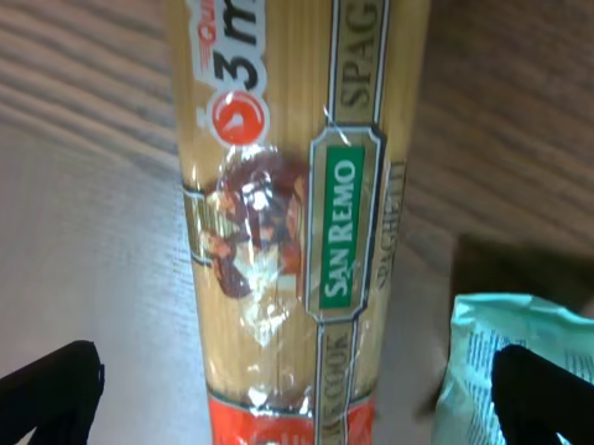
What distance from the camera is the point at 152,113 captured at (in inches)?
6.33

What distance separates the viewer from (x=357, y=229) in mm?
148

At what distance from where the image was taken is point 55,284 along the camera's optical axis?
7.69 inches

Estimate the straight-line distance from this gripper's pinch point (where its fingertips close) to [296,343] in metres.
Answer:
0.074

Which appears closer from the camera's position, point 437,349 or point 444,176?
point 444,176

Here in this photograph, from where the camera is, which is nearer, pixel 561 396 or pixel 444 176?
pixel 561 396

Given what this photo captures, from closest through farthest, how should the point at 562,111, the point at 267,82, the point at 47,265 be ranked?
the point at 267,82
the point at 562,111
the point at 47,265

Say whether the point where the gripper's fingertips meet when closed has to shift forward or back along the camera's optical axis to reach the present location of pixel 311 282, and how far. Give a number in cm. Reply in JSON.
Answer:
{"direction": "forward", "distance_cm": 6.0}

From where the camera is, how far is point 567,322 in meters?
0.172

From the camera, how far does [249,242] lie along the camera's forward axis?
14.8 centimetres

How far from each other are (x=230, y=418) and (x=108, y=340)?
3.03 inches

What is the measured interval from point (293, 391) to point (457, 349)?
80 mm

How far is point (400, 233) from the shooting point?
0.184 metres

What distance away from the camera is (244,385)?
181mm

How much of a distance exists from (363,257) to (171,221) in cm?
8.7

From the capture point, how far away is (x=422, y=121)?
16.3cm

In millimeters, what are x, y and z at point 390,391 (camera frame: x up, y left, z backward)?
(-95, -53, -226)

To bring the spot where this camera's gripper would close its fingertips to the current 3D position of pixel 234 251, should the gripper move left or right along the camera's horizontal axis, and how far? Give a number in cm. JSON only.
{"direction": "left", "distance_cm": 2.2}

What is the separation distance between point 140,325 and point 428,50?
0.184 metres

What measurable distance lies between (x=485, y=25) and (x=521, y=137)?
0.157 feet

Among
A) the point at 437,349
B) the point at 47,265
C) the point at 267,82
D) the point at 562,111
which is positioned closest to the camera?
the point at 267,82

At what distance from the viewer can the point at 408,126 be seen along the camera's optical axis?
0.139 meters

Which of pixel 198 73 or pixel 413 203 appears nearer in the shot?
pixel 198 73

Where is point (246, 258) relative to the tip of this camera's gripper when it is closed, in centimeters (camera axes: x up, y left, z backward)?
(2.0, 1.7, -5.6)

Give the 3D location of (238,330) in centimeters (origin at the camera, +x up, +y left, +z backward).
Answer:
(-4.5, 2.5, -16.8)

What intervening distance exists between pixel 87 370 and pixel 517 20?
0.586ft

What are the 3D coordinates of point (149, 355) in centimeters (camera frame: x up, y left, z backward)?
(-7.1, 8.0, -21.5)
